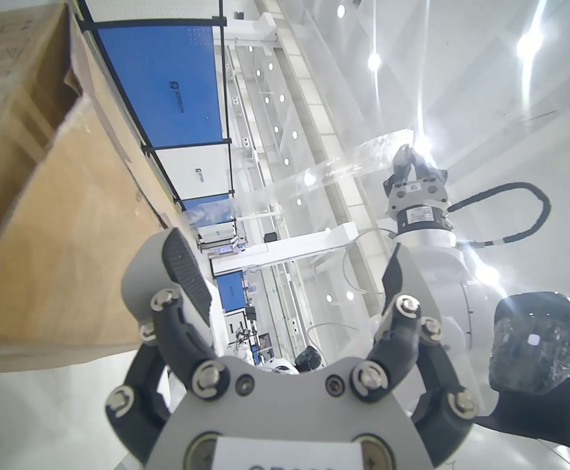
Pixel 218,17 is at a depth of 168 centimeters.
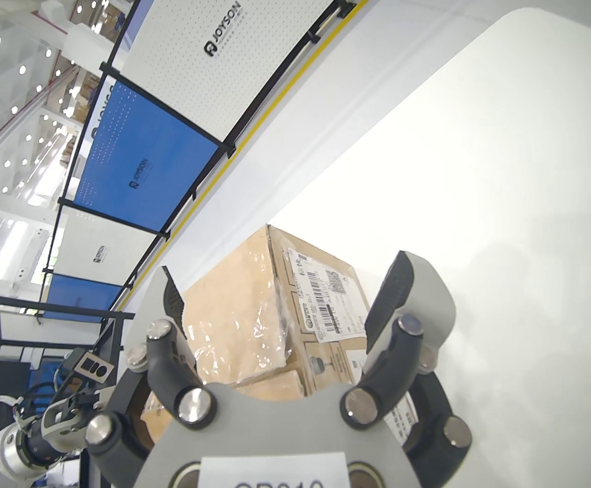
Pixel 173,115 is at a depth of 187 centimeters.
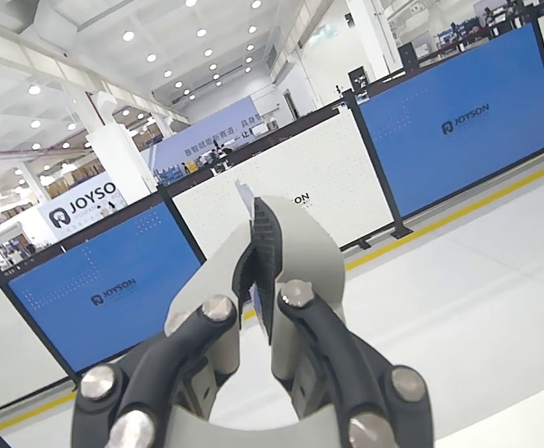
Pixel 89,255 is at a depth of 231 centimeters.
